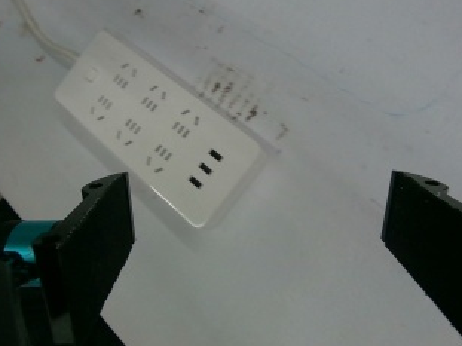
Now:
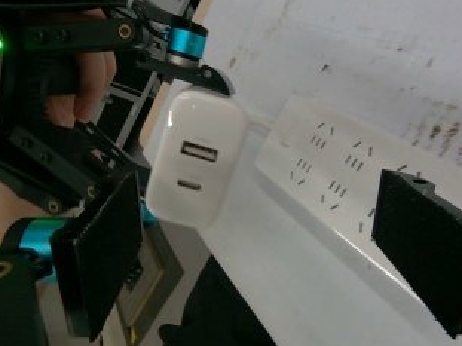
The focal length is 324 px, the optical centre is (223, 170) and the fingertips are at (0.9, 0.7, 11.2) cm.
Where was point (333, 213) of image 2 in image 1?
[127, 148]
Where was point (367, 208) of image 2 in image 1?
[155, 144]
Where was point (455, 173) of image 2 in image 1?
[224, 121]
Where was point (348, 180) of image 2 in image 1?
[142, 119]
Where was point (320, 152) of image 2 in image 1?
[121, 91]
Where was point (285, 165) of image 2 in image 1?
[87, 100]
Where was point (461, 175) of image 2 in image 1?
[227, 124]
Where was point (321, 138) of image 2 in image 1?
[123, 78]
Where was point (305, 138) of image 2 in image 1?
[108, 76]
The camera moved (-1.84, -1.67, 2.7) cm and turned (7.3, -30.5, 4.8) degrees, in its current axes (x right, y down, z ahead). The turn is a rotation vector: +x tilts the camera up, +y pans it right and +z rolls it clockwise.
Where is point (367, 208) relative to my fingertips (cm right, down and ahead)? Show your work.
In image 1: (155, 144)
Lens distortion: small
Corrected for the turn = (155, 144) rotated by (-7.3, 30.5, -4.8) degrees = (332, 185)
Disparity in x = 332 - 367 = -35 px
Pixels from centre = 332 - 223 = 109 px
Depth = (focal length * move right - pixels from centre * move ahead) / disparity = (324 * (-1.84) - 109 * 2.7) / (-35) = (-596.16 - 294.3) / (-35) = -890.46 / (-35) = 25.4 cm
Right of the camera = (x - centre x) * depth / focal length = (367 - 223) * 25.4 / 324 = 11.3 cm
Down from the camera = (y - centre y) * depth / focal length = (208 - 170) * 25.4 / 324 = 3.0 cm
Offset = (right, down, depth) - fingertips = (11.3, 3.0, 25.4) - (0.9, 0.7, 11.2) = (10.4, 2.3, 14.2) cm
Between the fingers? no
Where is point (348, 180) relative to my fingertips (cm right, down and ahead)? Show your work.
In image 1: (142, 119)
Lens distortion: small
Corrected for the turn = (142, 119) rotated by (-7.3, 30.5, -4.8) degrees = (316, 161)
Disparity in x = 316 - 348 = -32 px
Pixels from centre = 316 - 223 = 93 px
Depth = (focal length * move right - pixels from centre * move ahead) / disparity = (324 * (-1.84) - 93 * 2.7) / (-32) = (-596.16 - 251.1) / (-32) = -847.26 / (-32) = 26.5 cm
Right of the camera = (x - centre x) * depth / focal length = (348 - 223) * 26.5 / 324 = 10.2 cm
Down from the camera = (y - centre y) * depth / focal length = (180 - 170) * 26.5 / 324 = 0.8 cm
Offset = (right, down, depth) - fingertips = (10.2, 0.8, 26.5) - (0.9, 0.7, 11.2) = (9.3, 0.1, 15.3) cm
Between the fingers? no
